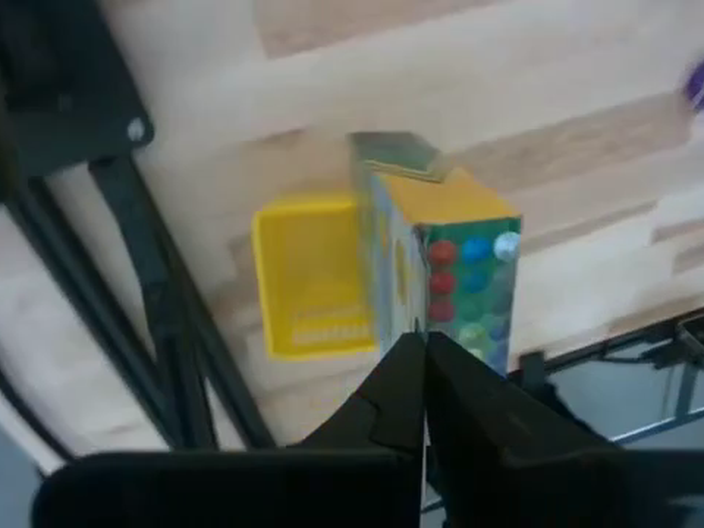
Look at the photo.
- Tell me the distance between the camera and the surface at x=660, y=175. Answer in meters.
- 0.374 meters
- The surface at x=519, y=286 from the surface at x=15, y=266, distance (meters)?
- 0.376 meters
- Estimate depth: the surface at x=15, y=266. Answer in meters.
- 0.322 meters
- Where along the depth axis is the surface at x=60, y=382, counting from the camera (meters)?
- 0.371 meters
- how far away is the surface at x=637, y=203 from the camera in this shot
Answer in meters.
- 0.384 meters
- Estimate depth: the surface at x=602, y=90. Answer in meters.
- 0.332 meters
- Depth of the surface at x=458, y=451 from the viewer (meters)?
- 0.074 meters
